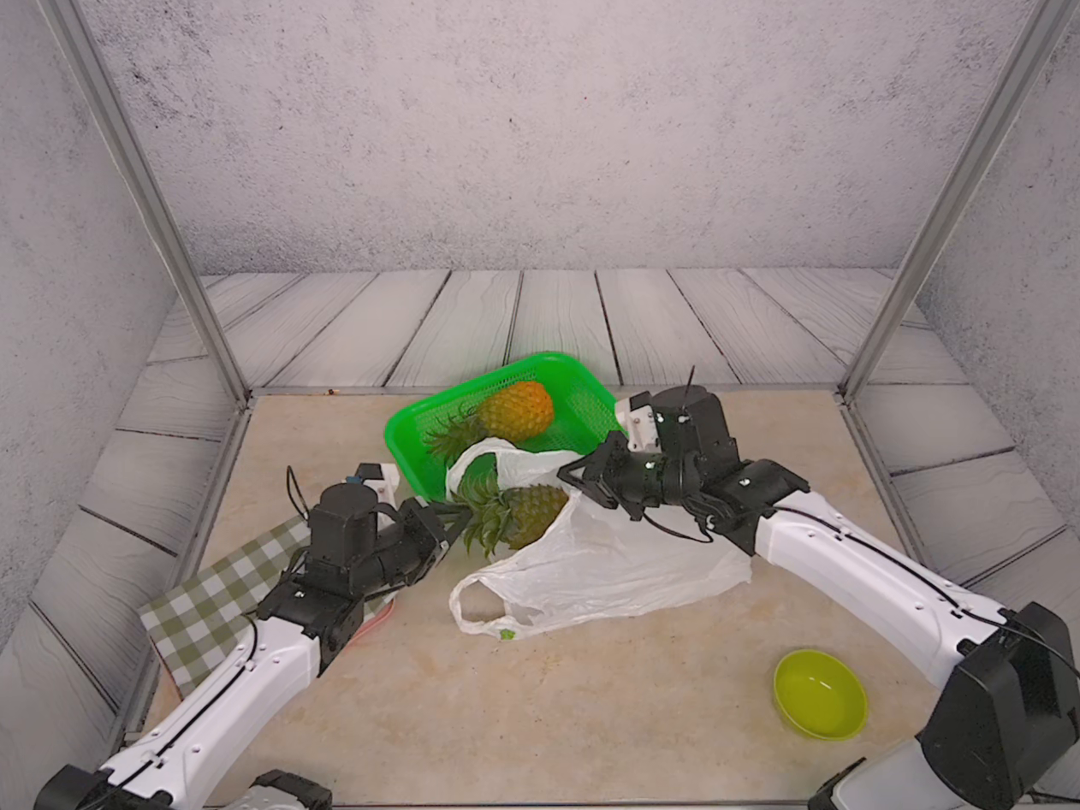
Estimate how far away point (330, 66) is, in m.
0.844
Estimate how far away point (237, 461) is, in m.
1.154
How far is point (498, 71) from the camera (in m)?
0.853
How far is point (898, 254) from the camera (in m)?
1.052
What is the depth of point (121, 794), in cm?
42.1
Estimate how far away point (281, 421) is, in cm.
121.4
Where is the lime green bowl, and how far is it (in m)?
(819, 695), 0.854 m
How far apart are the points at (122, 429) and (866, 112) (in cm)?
112.4
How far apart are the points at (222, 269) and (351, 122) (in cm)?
34.8
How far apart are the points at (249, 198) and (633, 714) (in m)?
0.926
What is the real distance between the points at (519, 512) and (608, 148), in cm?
53.6
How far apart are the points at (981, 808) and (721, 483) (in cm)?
29.6
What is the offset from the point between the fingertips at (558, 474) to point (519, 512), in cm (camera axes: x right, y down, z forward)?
-4.7, 5.1, 2.6
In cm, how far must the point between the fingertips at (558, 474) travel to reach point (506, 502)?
7.7
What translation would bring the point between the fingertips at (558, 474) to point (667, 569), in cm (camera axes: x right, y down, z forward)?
13.9, 12.0, 1.3
